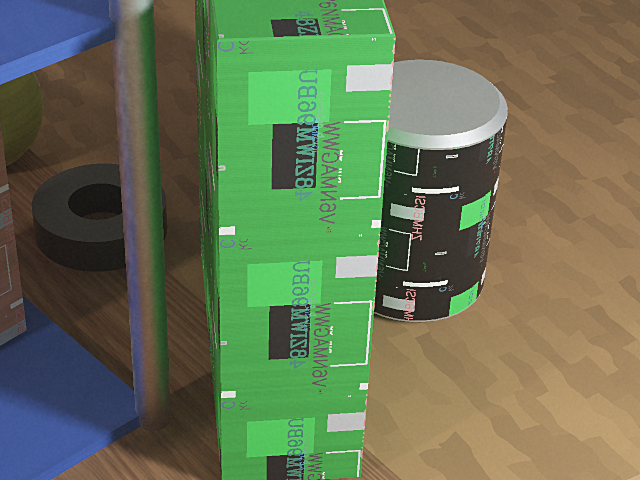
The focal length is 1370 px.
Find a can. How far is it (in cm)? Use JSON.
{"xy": [438, 190], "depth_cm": 62.1}
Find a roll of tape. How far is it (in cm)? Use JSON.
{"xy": [77, 232], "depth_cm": 69.1}
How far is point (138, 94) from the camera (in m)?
0.503
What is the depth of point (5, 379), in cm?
62.3
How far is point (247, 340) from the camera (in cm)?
53.6
